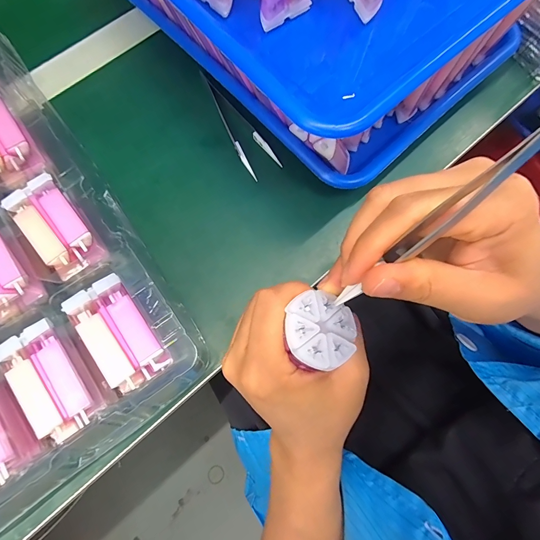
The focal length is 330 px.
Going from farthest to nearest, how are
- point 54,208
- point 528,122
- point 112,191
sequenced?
point 528,122 > point 112,191 > point 54,208

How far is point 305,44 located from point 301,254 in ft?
0.506

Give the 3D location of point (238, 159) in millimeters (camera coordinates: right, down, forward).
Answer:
(-29, -99, 293)

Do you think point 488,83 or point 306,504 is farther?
point 488,83

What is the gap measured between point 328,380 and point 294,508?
0.099 metres

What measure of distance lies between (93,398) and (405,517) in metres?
0.211

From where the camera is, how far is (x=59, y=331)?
220 mm

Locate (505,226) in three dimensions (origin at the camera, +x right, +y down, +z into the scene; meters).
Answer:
(0.094, -0.017, 0.131)

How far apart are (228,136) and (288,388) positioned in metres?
0.228

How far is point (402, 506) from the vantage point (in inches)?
8.30

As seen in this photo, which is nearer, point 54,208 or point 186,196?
point 54,208

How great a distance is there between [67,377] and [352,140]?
11.20 inches

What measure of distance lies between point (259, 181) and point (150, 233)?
0.340 ft

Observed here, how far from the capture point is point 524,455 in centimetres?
18.1

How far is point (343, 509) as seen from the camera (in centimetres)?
21.5

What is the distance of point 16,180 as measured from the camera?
10.82 inches

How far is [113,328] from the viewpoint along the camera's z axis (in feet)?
0.711

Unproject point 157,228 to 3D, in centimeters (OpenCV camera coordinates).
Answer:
(-9.5, -3.5, 27.7)

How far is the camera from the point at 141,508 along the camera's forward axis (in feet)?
2.935

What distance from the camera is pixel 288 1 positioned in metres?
0.225

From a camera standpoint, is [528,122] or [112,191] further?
[528,122]

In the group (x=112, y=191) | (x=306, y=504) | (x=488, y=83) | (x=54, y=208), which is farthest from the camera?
(x=488, y=83)

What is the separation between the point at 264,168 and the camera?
291 millimetres
